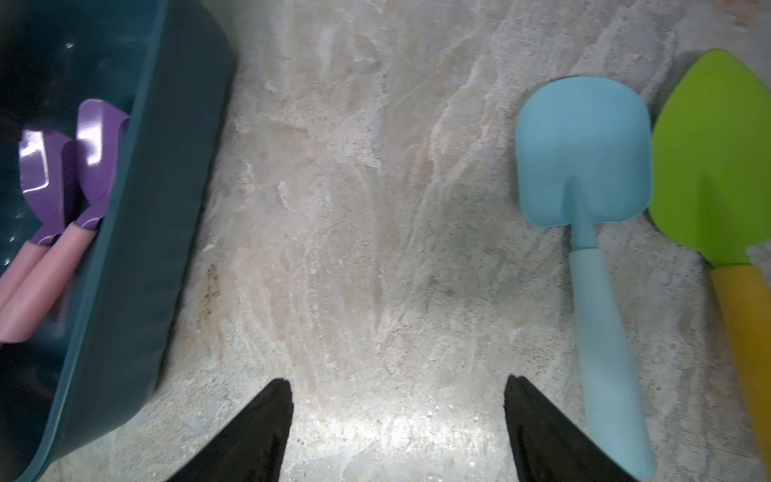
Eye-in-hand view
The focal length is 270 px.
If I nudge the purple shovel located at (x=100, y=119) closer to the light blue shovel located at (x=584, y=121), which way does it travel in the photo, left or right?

Right

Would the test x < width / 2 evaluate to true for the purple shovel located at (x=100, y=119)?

Yes

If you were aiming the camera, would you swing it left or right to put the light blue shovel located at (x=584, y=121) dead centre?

Right

